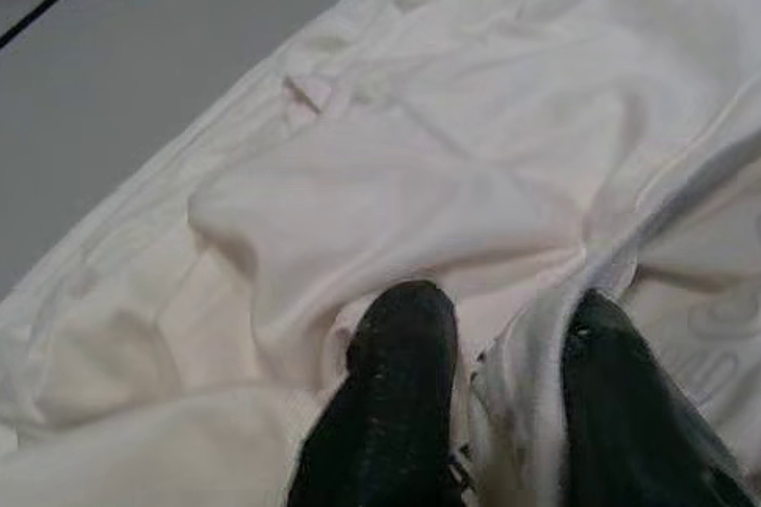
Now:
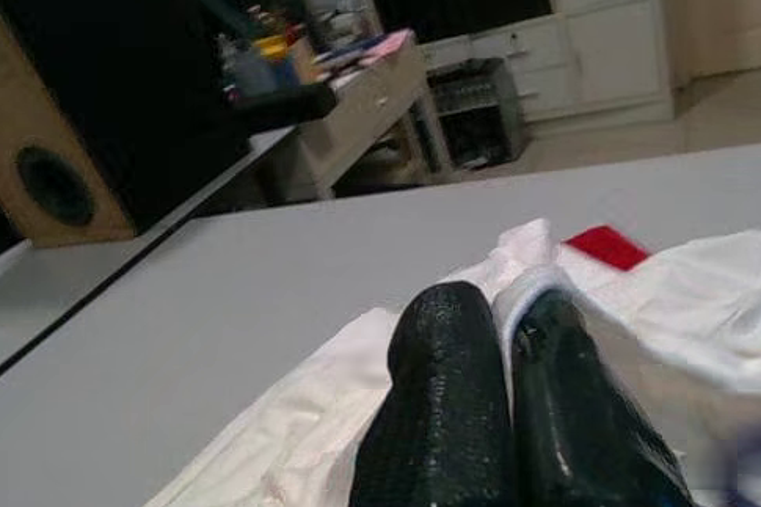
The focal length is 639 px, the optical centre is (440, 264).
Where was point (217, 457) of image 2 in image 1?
[230, 107]
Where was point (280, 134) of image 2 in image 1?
out of view
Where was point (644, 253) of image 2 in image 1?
out of view
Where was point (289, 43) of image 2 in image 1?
out of view
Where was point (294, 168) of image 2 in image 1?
out of view
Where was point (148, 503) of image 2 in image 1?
[157, 154]
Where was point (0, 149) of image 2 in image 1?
out of view
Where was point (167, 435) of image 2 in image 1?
[175, 94]
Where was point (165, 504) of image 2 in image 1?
[175, 154]
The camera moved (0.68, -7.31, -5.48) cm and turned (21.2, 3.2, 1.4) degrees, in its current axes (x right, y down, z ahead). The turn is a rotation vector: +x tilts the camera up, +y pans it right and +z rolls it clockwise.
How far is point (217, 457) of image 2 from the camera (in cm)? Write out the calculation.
In image 1: (230, 107)
Lens distortion: small
Corrected for the turn = (230, 107) rotated by (-21.2, -3.2, -1.4) degrees = (193, 352)
Disparity in y = 352 - 457 = -105 px
Pixels from centre = 352 - 264 = 88 px
Depth = (focal length * move down - pixels from centre * move ahead) / disparity = (639 * (-7.31) - 88 * (-5.48)) / (-105) = (-4671.09 - (-482.24)) / (-105) = -4188.85 / (-105) = 39.9 cm
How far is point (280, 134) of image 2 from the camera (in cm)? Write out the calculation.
In image 1: out of view, so can't triangulate
Depth: about 102.1 cm
